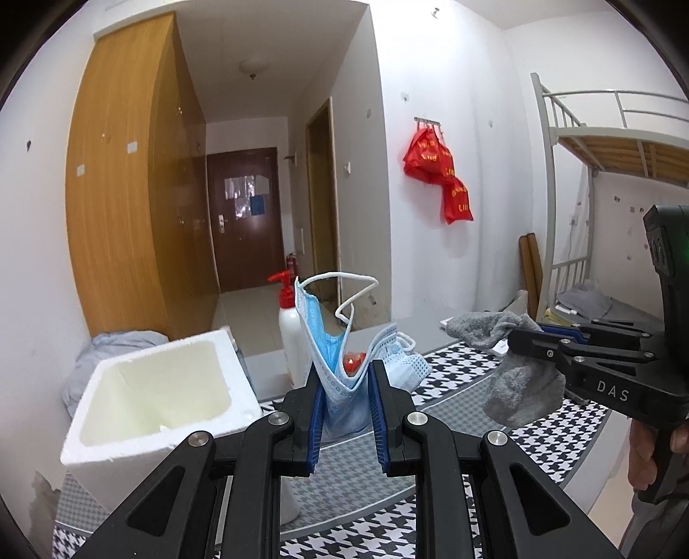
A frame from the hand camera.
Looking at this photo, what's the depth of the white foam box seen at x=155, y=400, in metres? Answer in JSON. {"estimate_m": 0.23}
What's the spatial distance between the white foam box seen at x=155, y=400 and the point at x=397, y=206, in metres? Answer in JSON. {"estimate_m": 1.41}
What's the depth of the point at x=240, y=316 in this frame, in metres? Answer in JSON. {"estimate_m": 2.74}
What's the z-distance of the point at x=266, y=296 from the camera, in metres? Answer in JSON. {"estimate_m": 3.35}
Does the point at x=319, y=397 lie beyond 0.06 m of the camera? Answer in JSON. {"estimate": true}
